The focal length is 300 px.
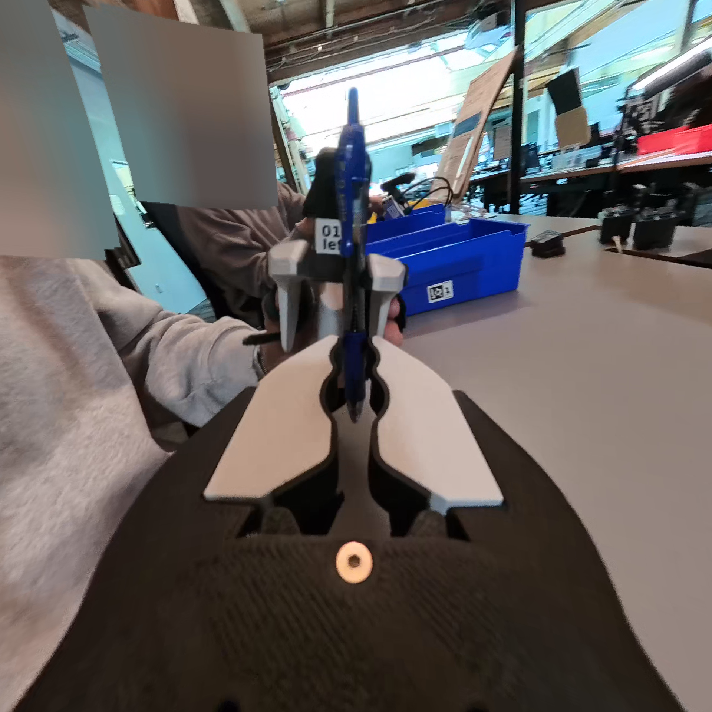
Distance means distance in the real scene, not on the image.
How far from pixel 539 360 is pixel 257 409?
1.085 feet

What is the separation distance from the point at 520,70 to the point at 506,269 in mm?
1331

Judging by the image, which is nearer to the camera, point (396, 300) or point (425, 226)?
point (396, 300)

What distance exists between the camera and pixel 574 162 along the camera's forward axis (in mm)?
2267

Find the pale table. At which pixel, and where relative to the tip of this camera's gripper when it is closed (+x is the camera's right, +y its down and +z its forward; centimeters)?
(559, 346), offset (23.1, -0.3, 19.4)

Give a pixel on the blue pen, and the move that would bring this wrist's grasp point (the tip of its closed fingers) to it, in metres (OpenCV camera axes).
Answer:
[352,216], offset (-0.001, -0.041, -0.042)

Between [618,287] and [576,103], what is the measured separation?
8.191 ft

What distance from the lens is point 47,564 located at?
7.26 inches

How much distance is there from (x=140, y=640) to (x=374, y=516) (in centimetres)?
19.2

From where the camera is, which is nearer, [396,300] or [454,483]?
[454,483]

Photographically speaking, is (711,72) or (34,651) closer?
(34,651)

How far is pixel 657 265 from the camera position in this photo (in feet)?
1.521

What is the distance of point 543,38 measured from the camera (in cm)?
488.8

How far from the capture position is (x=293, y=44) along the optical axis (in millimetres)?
4508

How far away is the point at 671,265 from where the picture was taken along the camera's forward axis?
45.2 centimetres

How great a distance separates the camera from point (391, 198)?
3.070 feet

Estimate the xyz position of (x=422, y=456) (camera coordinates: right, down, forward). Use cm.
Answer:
(1.7, 2.5, 7.4)

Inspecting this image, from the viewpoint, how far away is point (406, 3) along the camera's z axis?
4.348 m

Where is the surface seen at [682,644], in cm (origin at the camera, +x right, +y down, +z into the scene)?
(14.2, 12.5, 13.0)
